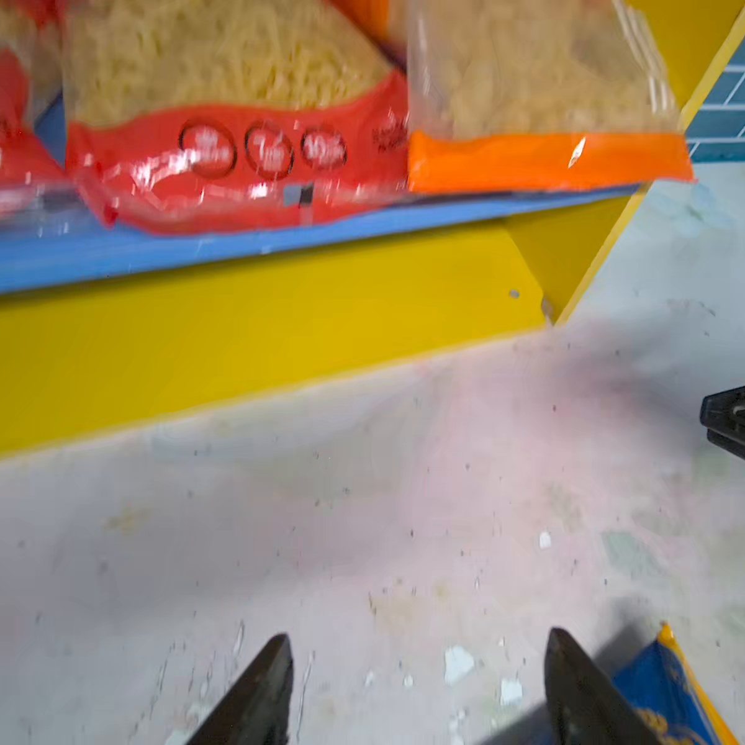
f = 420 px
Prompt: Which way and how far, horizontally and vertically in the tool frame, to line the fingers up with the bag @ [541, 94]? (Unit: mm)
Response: 69 mm to the right and 126 mm up

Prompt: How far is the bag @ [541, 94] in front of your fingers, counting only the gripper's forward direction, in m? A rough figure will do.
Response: 0.20 m

